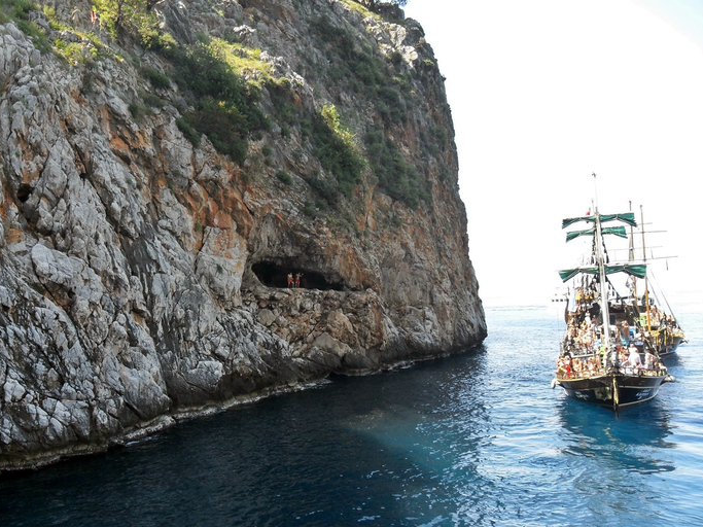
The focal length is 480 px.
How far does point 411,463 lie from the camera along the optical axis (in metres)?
19.3

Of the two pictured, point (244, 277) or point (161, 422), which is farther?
point (244, 277)

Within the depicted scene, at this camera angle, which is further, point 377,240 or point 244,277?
point 377,240

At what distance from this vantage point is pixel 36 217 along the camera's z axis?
2040 centimetres

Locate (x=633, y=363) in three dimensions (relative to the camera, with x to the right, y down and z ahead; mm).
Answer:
(16230, 5781, 27916)

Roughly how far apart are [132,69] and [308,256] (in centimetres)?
1725

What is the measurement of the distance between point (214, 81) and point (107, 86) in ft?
29.6

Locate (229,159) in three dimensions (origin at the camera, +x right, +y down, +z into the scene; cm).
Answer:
(-830, -707, 3211)

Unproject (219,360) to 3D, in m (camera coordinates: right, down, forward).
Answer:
(-7.65, 5.64, 27.52)

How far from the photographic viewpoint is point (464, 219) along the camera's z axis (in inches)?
2578

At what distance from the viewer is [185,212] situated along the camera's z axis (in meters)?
28.6

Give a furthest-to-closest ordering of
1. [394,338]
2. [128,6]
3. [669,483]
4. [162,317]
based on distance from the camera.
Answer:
[394,338] > [128,6] > [162,317] > [669,483]

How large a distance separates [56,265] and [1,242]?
2.16 meters

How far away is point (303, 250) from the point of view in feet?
120

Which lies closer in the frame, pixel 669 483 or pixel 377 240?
pixel 669 483

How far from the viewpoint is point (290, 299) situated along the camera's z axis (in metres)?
34.6

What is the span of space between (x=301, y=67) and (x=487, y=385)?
114 feet

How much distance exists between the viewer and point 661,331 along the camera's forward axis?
47939mm

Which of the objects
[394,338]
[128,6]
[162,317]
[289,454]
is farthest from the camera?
[394,338]

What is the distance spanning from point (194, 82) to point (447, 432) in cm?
2783

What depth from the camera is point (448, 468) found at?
1896cm

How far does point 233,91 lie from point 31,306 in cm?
2128

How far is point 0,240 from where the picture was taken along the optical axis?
18.3 m
